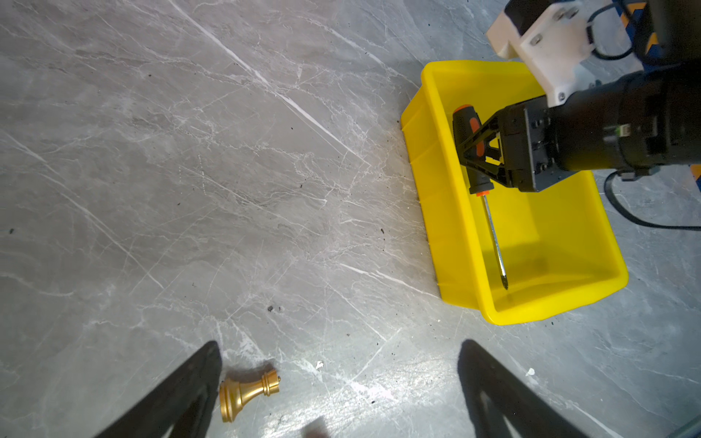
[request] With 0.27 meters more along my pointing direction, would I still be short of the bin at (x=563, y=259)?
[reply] Nope
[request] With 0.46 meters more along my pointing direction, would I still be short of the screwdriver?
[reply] Nope
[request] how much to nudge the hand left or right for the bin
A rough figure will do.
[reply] Right: 0.27 meters
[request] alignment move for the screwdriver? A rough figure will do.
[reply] Right: 0.15 meters, up: 0.05 meters
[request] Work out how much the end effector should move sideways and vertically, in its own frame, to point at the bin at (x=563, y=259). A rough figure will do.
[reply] Right: 0.27 meters, down: 0.09 meters
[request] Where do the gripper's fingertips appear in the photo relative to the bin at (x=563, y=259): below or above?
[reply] Below
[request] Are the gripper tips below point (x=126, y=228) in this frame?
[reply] Yep
